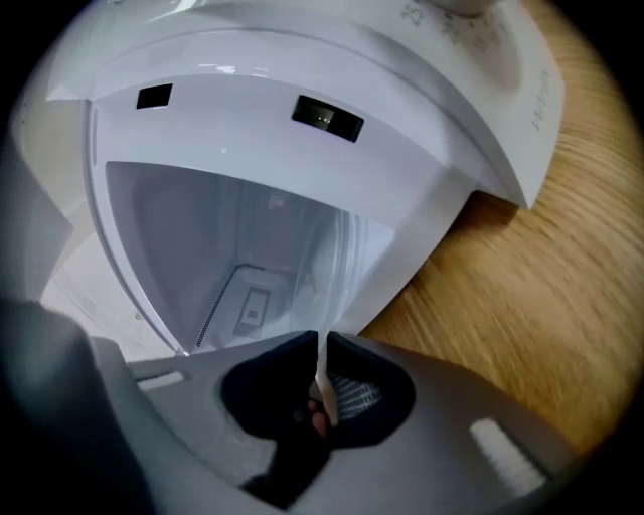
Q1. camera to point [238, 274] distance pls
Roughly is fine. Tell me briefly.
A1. From the lens, point [238, 274] is about 39 centimetres away.

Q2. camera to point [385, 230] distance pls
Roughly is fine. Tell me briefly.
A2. From the lens, point [385, 230] is about 8 centimetres away.

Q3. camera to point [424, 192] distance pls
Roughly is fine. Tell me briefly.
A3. From the lens, point [424, 192] is about 6 centimetres away.

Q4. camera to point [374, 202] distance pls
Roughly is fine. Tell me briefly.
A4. From the lens, point [374, 202] is about 6 centimetres away.

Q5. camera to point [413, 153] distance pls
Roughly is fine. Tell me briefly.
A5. From the lens, point [413, 153] is about 5 centimetres away.

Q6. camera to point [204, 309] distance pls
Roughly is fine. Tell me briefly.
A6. From the lens, point [204, 309] is about 25 centimetres away.

